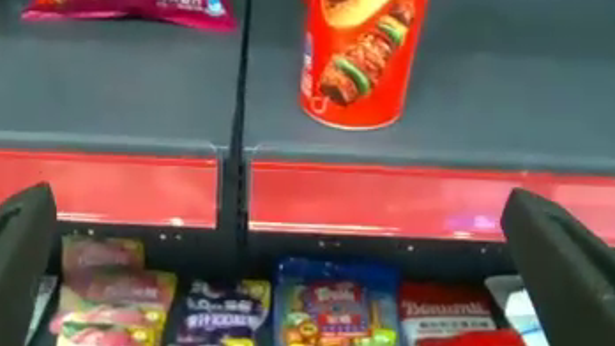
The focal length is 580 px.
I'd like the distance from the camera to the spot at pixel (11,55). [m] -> 0.403 m
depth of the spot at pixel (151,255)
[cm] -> 76.1 cm
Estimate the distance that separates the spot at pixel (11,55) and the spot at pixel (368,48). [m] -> 0.258 m
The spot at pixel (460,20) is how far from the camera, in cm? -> 50.9 cm
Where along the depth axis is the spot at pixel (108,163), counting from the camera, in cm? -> 31.2 cm
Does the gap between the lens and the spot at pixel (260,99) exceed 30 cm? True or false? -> True
